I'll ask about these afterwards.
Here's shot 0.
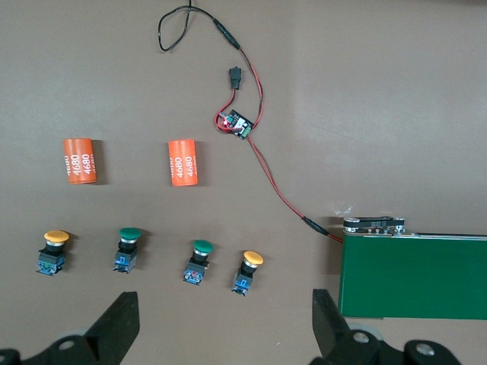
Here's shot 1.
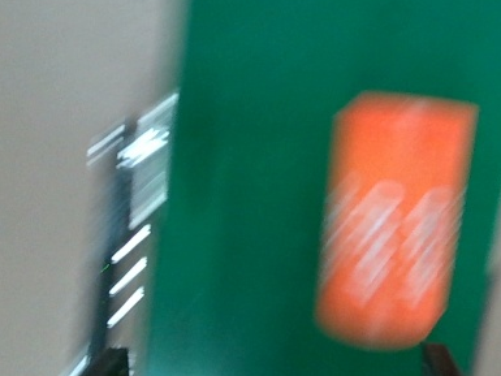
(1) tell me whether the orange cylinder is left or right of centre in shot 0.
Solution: Left.
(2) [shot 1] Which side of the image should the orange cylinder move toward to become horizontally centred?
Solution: Left.
